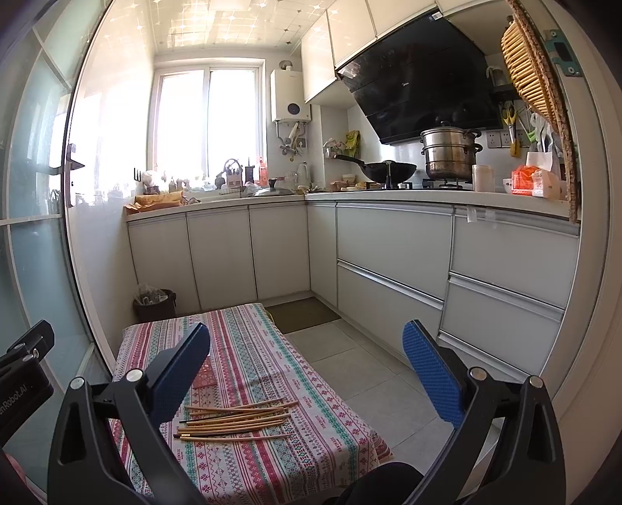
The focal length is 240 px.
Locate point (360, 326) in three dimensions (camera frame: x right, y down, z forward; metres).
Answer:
(0.297, 0.387, 1.279)

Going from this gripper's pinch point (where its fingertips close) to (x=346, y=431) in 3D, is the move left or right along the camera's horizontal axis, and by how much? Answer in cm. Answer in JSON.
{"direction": "right", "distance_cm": 7.9}

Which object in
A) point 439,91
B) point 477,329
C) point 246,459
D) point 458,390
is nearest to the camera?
point 458,390

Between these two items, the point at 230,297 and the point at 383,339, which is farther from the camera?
the point at 230,297

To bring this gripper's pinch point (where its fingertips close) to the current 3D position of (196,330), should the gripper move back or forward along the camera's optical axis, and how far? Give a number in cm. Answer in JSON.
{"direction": "back", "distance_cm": 3.0}

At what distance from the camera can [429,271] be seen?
764 millimetres

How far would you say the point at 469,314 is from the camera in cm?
61.5

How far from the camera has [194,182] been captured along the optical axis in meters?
1.818

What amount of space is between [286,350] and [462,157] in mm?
990

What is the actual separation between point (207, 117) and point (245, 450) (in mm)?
2328

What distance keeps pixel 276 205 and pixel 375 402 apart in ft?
4.145

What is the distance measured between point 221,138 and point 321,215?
50.09 inches

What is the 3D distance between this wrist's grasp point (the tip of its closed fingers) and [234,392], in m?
0.517

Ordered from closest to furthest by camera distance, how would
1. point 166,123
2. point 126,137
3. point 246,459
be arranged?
point 246,459 < point 126,137 < point 166,123

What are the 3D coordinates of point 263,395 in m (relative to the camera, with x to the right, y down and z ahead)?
(-0.105, 0.334, 0.505)

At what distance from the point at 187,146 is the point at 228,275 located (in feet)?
4.151

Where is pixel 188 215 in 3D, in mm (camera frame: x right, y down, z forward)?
(-717, -258, 1311)

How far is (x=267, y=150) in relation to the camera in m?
1.942

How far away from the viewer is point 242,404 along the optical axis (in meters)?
0.471

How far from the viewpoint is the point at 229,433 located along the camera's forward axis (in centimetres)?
38.1

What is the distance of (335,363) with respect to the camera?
3.486 ft

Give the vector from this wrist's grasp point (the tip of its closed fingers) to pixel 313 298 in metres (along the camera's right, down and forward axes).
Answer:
(0.052, 0.276, 1.674)

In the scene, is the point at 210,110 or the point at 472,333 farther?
the point at 210,110

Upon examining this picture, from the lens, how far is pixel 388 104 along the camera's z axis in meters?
1.172

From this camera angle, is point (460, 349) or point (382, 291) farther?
point (382, 291)

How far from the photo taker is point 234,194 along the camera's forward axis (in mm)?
1813

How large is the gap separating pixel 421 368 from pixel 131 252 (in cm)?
158.5
